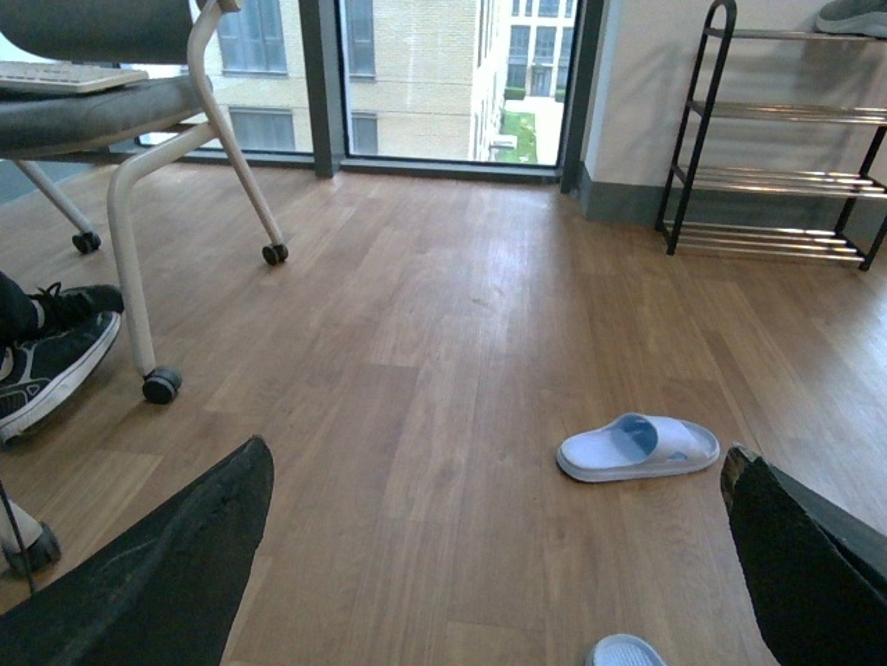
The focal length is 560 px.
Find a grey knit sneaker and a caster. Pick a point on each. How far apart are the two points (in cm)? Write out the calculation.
Grey knit sneaker: at (851, 24), depth ~ 128.4 cm
Caster: at (161, 385), depth ~ 90.9 cm
Difference across the image ~ 163.5 cm
Depth difference = 128.4 - 90.9 = 37.5 cm
Straight-line distance = sqrt(difference across the image**2 + depth difference**2) = sqrt(163.5**2 + 37.5**2) = 167.7 cm
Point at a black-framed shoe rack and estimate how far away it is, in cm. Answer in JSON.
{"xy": [808, 243], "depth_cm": 154.3}
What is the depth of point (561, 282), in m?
1.32
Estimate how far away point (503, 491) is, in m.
0.76
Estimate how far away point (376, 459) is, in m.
0.81
